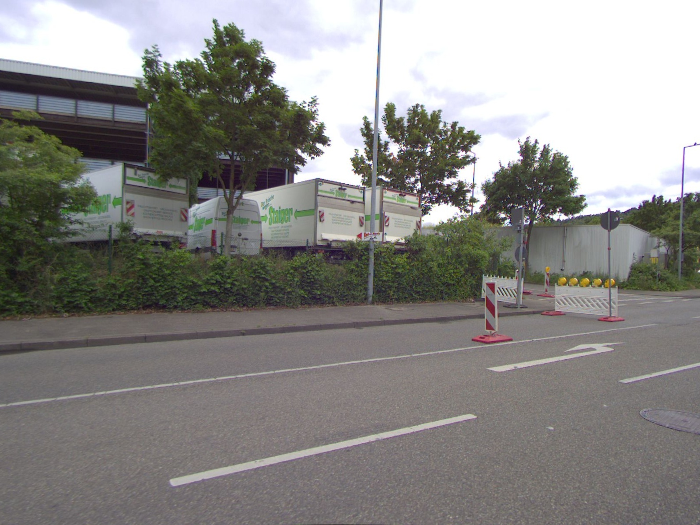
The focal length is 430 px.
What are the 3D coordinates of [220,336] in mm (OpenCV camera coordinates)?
(-2583, 1421, 8545)

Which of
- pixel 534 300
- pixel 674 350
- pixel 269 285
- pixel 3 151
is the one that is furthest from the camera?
pixel 534 300

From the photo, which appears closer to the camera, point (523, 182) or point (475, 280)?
point (475, 280)

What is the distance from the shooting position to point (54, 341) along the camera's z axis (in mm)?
7551

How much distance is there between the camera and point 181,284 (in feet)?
38.5

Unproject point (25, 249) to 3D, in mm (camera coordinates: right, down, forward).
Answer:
(-7671, -304, 10044)

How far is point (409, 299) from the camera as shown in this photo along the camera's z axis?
15692 millimetres

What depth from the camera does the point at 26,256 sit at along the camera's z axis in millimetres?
10477

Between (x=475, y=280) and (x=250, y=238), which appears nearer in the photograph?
(x=250, y=238)

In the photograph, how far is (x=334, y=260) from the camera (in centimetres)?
1682

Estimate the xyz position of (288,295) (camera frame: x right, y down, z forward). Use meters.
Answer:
(-1.93, 0.99, 13.50)

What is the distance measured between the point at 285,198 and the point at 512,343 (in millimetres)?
11730

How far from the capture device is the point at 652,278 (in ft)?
105

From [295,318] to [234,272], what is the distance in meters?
3.03

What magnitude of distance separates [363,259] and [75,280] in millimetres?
8667

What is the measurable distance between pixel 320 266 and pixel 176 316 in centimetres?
522

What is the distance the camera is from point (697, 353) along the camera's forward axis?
25.8 ft

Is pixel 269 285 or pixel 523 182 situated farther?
pixel 523 182

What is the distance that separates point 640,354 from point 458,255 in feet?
34.7

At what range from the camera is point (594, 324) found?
11.6 meters

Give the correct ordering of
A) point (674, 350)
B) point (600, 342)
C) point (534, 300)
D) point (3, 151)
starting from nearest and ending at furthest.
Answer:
point (674, 350) → point (600, 342) → point (3, 151) → point (534, 300)

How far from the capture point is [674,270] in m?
35.8

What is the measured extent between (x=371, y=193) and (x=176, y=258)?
6.85 m
